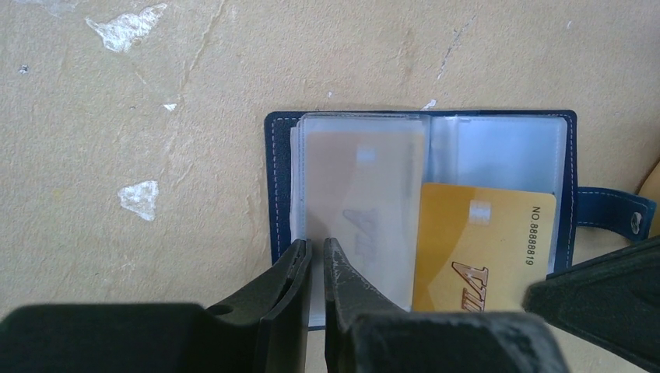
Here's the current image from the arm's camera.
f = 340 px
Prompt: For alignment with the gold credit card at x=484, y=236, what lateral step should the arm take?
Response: My estimate is 7.1 cm to the right.

